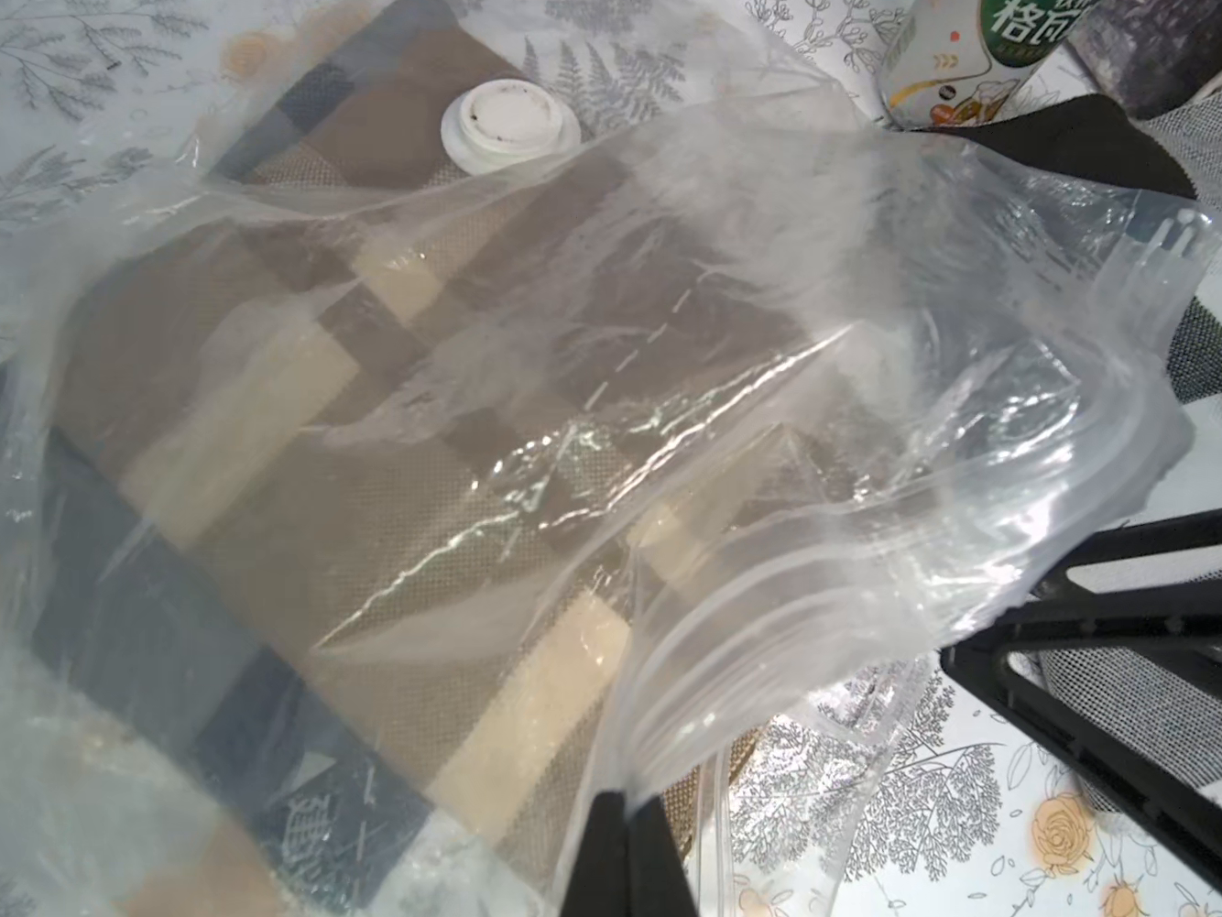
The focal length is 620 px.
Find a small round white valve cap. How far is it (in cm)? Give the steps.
Position in the image: (507, 124)
Edge pixels: (442, 140), (567, 105)
Size in the image = √((567 − 442)² + (140 − 105)²) = 130 px
True size ≈ 6.2 cm
Depth = focal length × true size / size in the image = 620 × 6.2 / 130 = 29.6 cm
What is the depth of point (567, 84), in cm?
31.6
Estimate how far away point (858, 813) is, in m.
0.27
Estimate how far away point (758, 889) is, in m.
0.26
